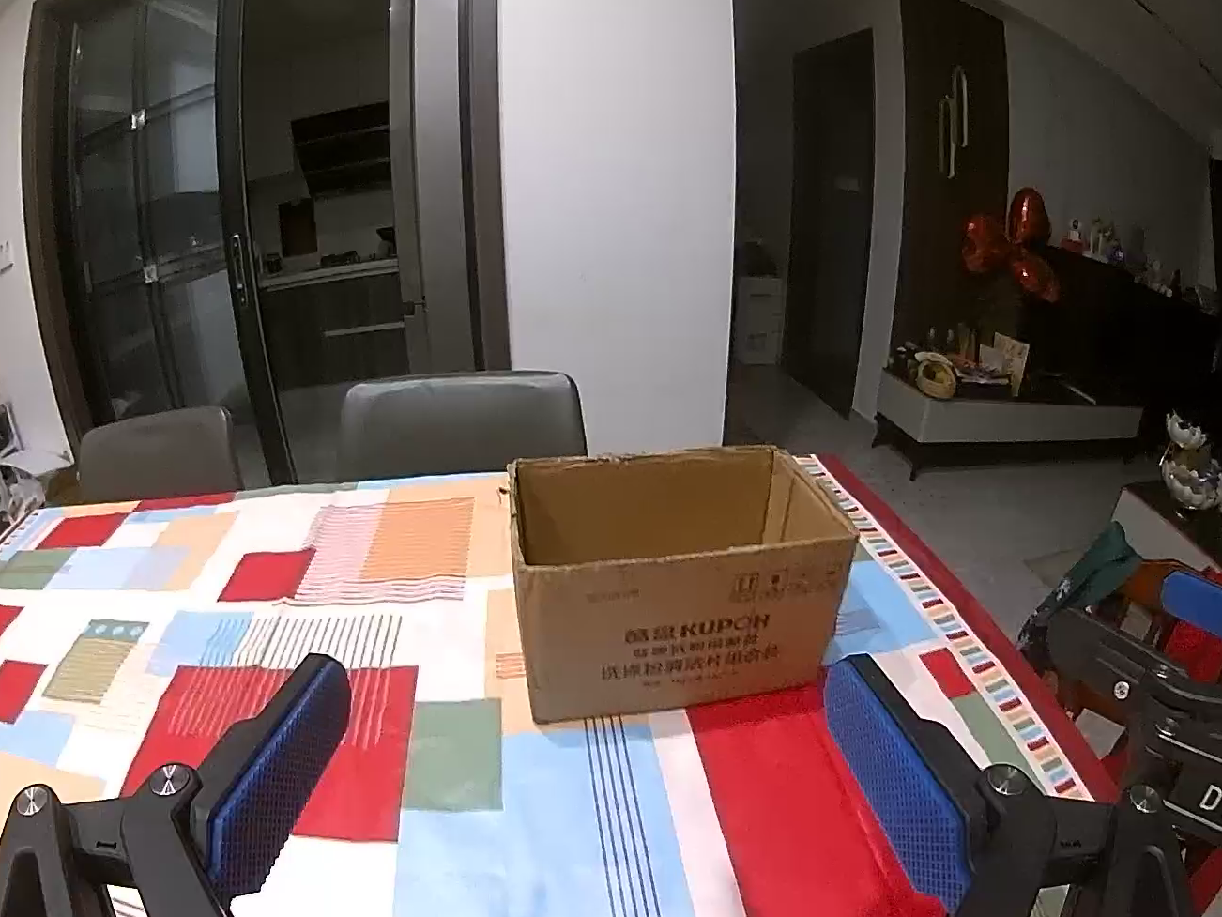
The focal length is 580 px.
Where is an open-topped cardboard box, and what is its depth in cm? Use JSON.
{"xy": [679, 599], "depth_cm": 36.3}
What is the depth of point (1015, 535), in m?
1.854
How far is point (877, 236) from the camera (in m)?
2.323
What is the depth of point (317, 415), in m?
2.978
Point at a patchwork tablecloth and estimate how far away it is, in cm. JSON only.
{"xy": [445, 805], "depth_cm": 34.9}
